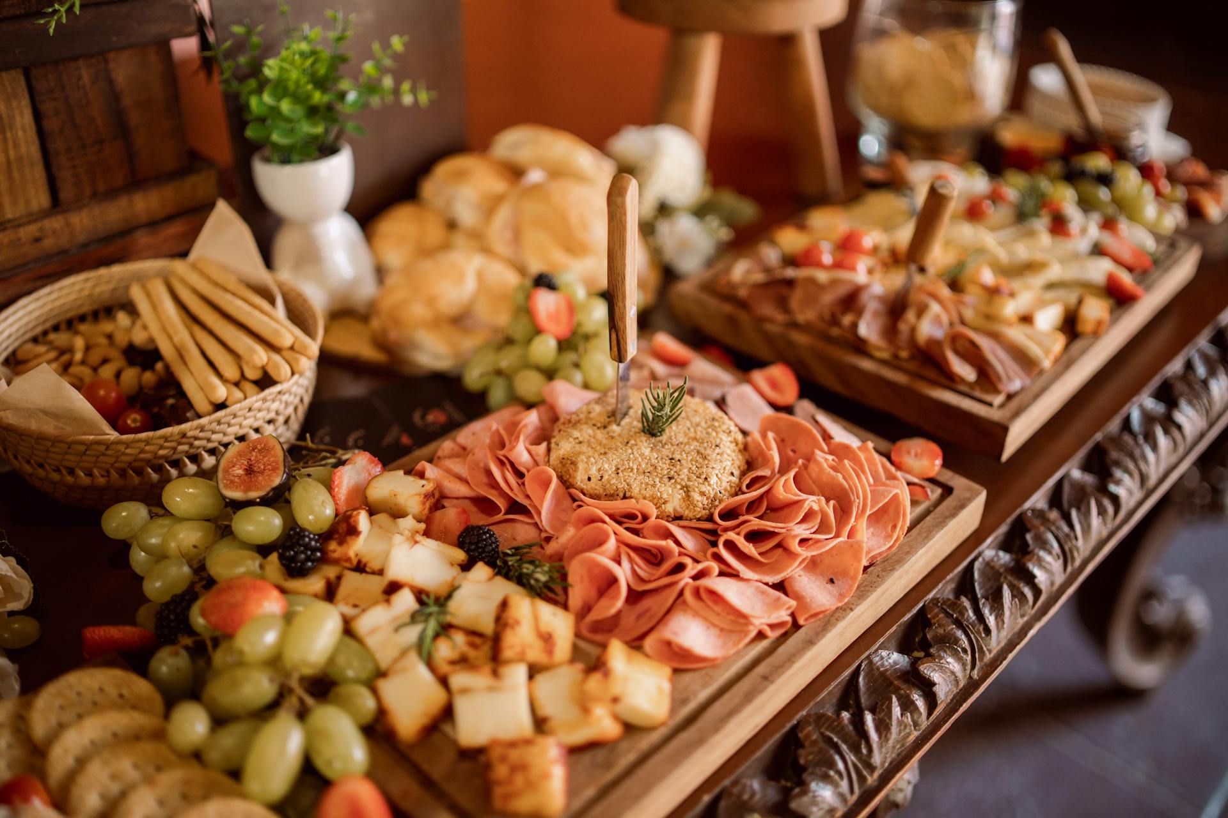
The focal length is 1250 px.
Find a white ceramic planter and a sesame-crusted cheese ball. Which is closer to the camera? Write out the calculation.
White ceramic planter: at (318, 229), depth ≈ 89.6 cm
Sesame-crusted cheese ball: at (651, 460), depth ≈ 69.9 cm
Compare the depths: 69.9 < 89.6
Closer to the camera: sesame-crusted cheese ball
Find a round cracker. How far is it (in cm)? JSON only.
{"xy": [89, 699], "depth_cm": 60.2}
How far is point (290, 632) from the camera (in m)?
0.598
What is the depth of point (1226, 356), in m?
0.985
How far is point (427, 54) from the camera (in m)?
0.985
